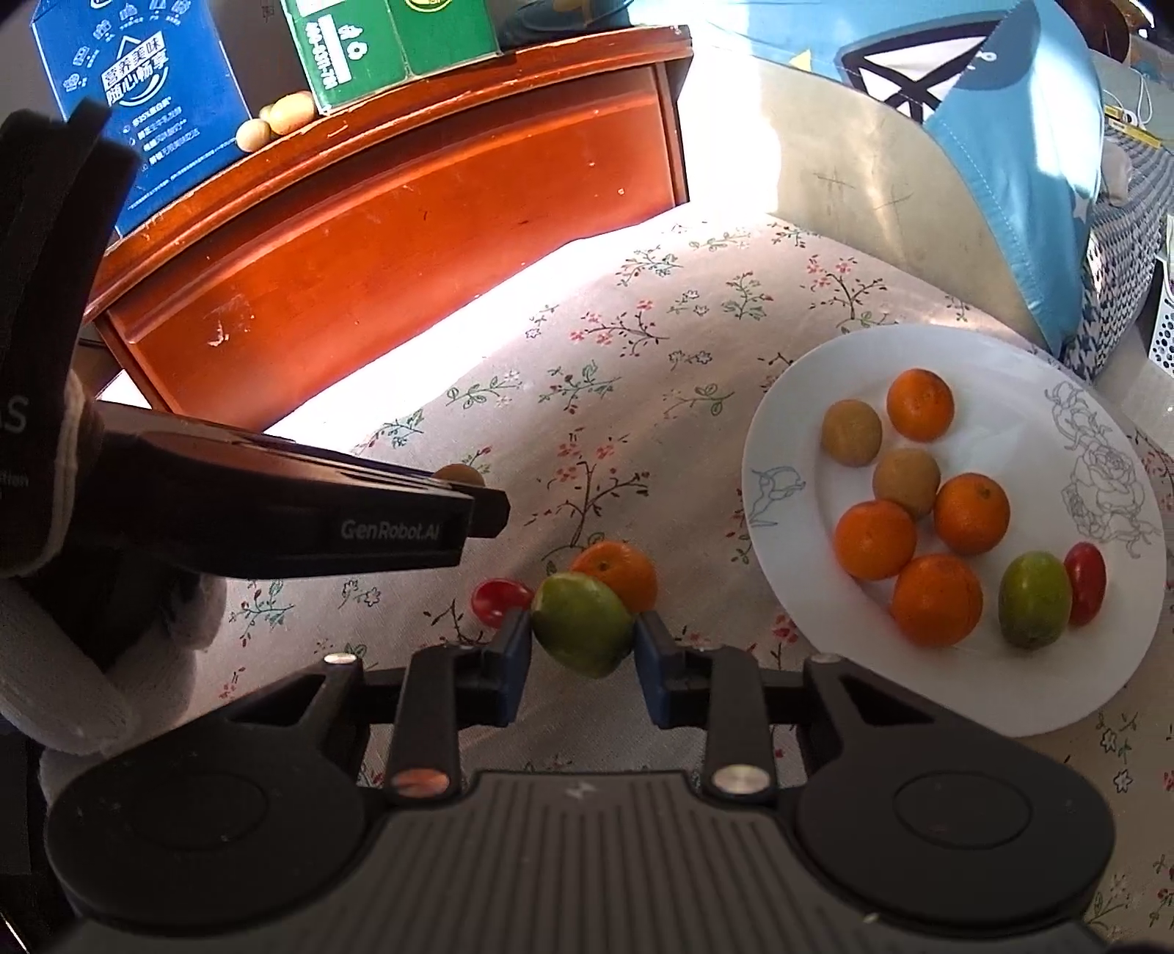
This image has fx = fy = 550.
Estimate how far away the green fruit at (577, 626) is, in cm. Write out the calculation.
Real span ≈ 2.3 cm
Opposite edges: (550, 654), (613, 591)
Span in the image = √((613 - 550)² + (654 - 591)²) = 89 px
Depth = focal length · real span / span in the image = 550 · 2.3 / 89 = 14.2 cm
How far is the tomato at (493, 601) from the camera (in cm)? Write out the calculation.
Real span ≈ 2.2 cm
Opposite edges: (475, 614), (522, 583)
Span in the image = √((522 - 475)² + (614 - 583)²) = 56 px
Depth = focal length · real span / span in the image = 550 · 2.2 / 56 = 21.6 cm
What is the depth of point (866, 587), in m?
0.17
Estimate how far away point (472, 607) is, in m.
0.20
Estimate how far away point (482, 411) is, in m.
0.29
